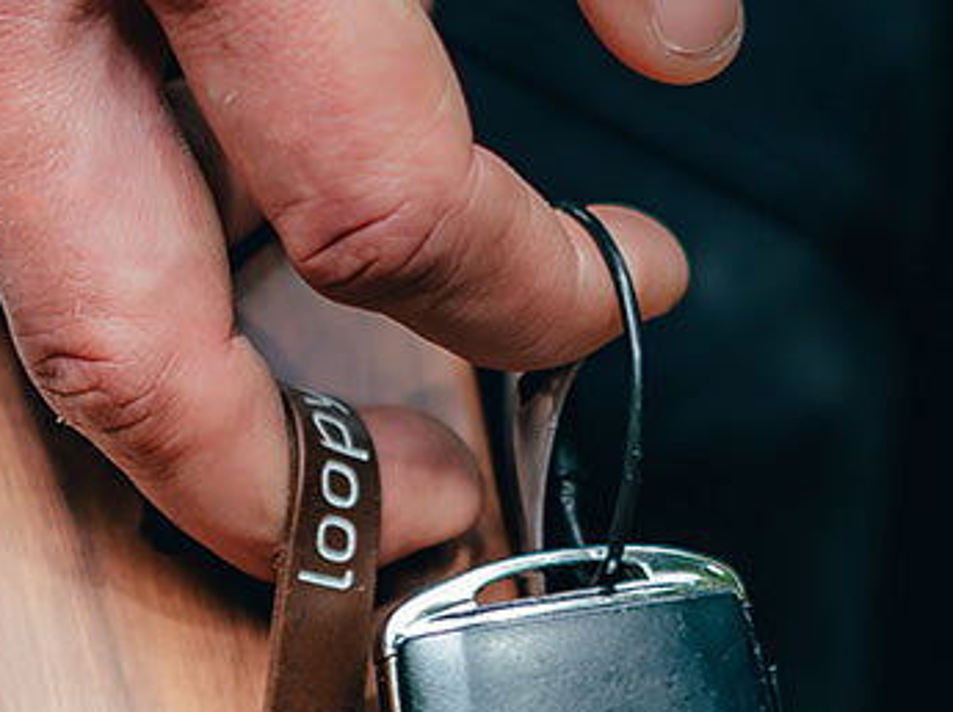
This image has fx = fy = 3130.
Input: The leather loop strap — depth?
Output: Depth: 333 millimeters.
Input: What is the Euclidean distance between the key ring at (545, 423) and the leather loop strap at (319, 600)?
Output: About 36 millimeters, straight-line.
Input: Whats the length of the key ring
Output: It's about 42 millimeters long.
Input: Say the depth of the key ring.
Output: Depth: 349 millimeters.
